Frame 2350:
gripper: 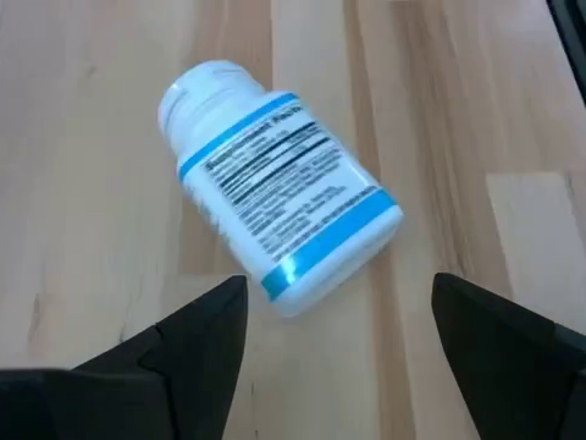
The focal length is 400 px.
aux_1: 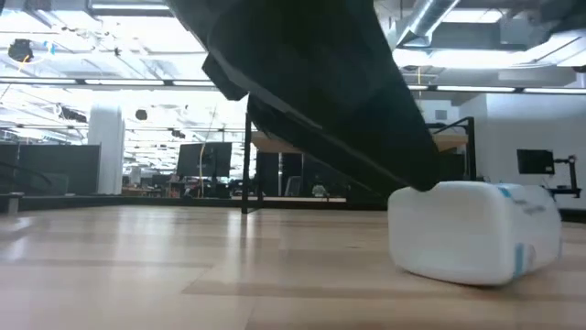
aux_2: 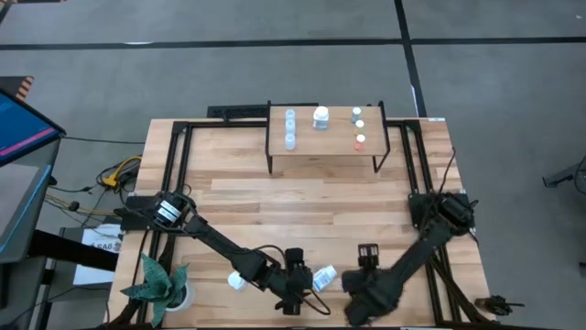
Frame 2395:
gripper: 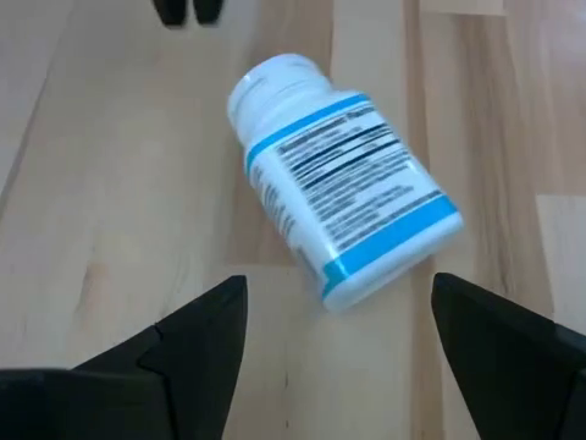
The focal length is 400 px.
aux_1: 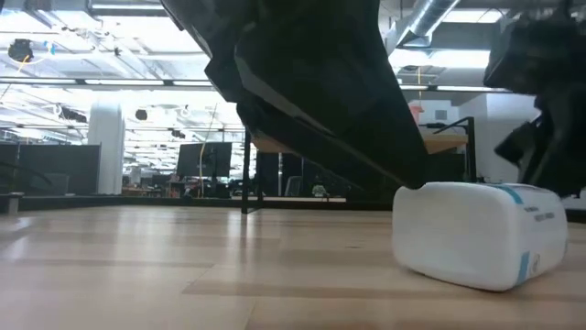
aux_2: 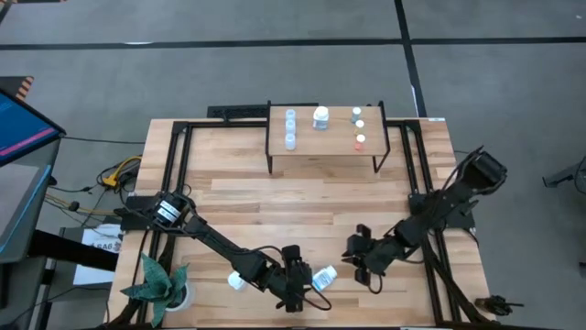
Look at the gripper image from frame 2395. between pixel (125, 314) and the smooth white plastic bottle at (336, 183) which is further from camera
pixel (125, 314)
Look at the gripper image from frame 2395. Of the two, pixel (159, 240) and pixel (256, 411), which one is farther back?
pixel (159, 240)
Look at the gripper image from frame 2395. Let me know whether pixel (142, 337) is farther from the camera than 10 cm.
No
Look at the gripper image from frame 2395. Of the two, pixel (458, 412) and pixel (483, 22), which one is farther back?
pixel (483, 22)
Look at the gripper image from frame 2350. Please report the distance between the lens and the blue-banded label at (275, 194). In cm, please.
11
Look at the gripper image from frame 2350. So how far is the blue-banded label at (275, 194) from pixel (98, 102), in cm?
11
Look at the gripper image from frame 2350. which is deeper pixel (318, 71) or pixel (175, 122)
pixel (318, 71)
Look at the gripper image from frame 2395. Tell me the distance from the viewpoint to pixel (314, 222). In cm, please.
11
